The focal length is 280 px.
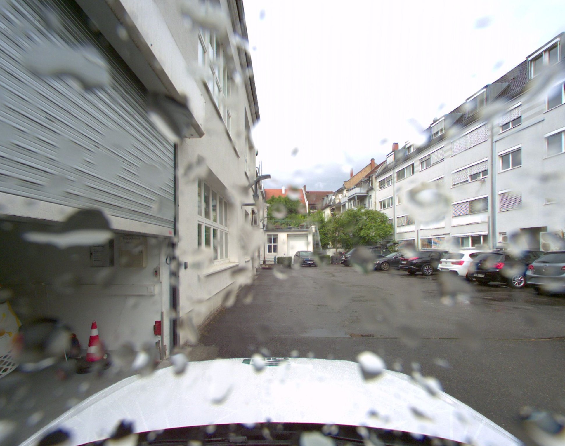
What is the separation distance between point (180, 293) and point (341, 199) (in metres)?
56.9

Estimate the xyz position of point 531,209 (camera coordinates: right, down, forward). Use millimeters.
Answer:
(17454, -841, 21614)

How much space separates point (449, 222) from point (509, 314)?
2607 centimetres

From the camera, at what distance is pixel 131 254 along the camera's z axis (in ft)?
12.2

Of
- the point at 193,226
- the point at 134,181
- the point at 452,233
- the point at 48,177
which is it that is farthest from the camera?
the point at 452,233

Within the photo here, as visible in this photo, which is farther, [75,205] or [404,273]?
[404,273]

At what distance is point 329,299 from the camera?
27.1 feet

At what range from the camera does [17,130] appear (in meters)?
1.54

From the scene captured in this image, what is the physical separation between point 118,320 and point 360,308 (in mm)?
5283

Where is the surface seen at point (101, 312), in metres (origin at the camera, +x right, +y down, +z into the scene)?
(-2.58, 1.25, 3.73)

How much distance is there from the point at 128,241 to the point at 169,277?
29.1 inches

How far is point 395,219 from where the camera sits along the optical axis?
1579 inches

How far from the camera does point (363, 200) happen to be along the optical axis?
51015 mm

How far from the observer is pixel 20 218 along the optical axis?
58.6 inches

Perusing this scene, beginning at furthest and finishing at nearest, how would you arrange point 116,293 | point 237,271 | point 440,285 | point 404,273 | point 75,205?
point 404,273 > point 440,285 > point 237,271 > point 116,293 > point 75,205

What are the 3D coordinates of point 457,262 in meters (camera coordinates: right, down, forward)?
(8.16, 1.89, 13.89)

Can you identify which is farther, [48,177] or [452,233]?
[452,233]

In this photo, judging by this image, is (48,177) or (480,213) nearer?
(48,177)

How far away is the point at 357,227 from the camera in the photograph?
39.4 meters

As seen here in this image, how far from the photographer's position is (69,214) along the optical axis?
1.89 m

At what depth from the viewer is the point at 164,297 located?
12.5 ft

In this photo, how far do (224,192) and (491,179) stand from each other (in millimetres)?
25342

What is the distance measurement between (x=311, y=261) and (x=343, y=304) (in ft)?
61.7
